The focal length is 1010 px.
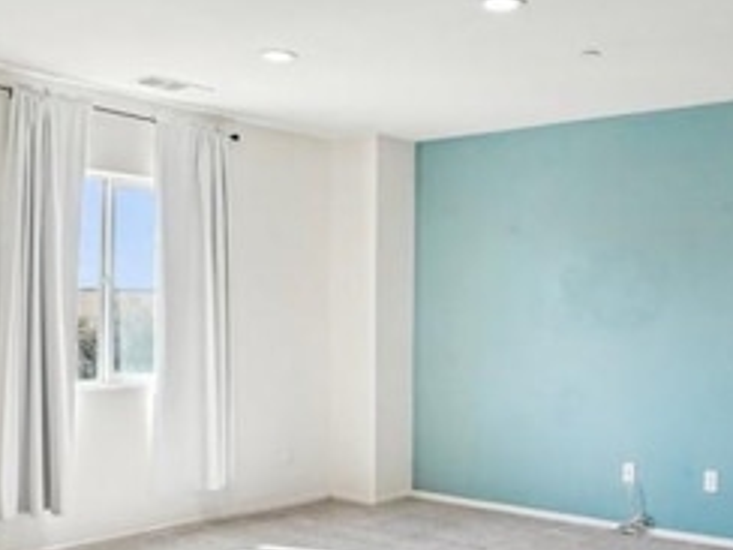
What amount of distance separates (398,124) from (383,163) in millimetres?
451

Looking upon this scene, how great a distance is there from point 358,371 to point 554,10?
11.1 ft

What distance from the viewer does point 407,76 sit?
4.91m

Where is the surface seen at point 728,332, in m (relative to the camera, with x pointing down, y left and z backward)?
(0.31, -1.97, -5.37)

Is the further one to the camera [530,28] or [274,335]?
[274,335]

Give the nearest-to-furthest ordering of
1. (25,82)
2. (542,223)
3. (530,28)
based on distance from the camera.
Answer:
(530,28), (25,82), (542,223)

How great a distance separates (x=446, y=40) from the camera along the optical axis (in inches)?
167

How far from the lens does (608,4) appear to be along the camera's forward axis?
12.1ft

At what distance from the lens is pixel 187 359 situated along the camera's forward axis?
227 inches

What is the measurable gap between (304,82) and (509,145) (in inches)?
68.9

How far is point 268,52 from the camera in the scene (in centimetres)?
454

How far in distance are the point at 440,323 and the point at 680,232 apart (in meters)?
1.78

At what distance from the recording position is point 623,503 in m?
5.75

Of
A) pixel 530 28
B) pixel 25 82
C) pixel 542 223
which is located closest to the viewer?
pixel 530 28

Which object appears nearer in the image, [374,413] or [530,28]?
[530,28]

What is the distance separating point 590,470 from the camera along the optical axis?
5906 millimetres

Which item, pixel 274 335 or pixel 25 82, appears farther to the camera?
pixel 274 335

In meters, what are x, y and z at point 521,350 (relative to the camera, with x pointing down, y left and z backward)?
(0.47, -0.98, -6.26)

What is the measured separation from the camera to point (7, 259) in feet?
16.2

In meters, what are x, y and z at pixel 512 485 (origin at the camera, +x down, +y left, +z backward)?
(1.32, -0.93, -6.28)

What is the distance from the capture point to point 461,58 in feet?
14.9

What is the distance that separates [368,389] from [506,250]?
1.27 m

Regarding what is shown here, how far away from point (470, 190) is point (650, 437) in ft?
6.45
